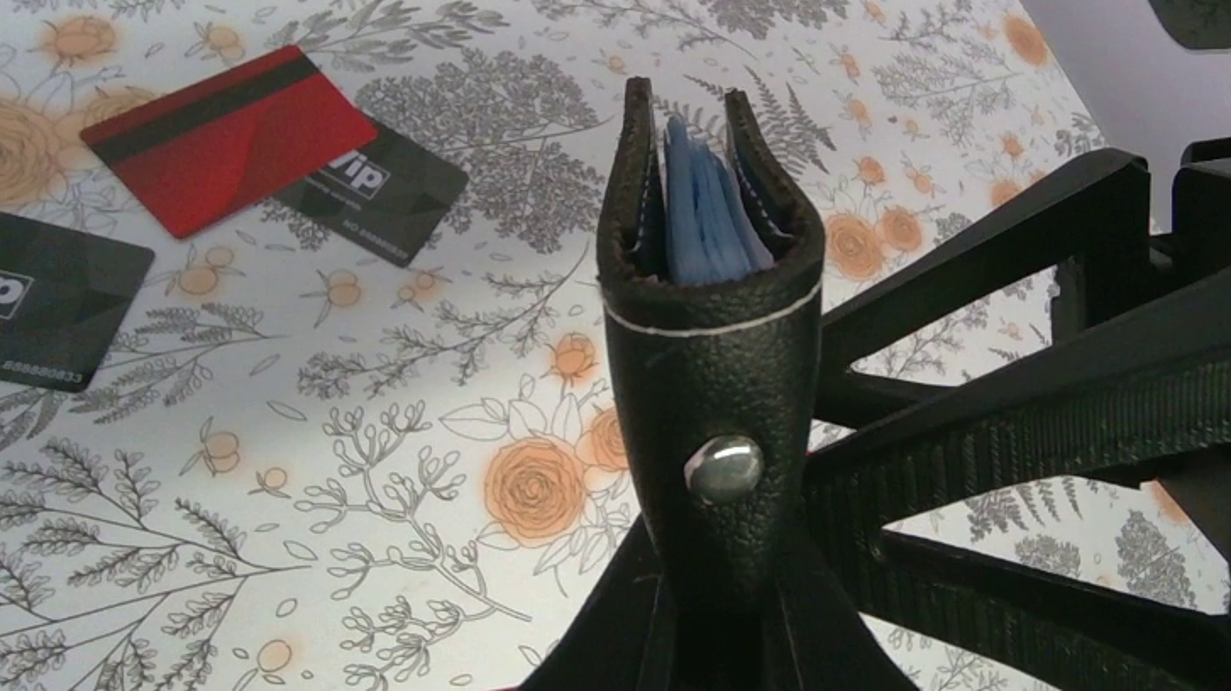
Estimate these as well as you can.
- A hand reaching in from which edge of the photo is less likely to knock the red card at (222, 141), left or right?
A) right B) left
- A) right
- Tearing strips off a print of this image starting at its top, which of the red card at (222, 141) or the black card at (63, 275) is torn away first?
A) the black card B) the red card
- B) the red card
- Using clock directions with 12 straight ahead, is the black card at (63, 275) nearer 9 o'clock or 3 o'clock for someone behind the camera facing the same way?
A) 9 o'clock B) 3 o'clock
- A) 9 o'clock
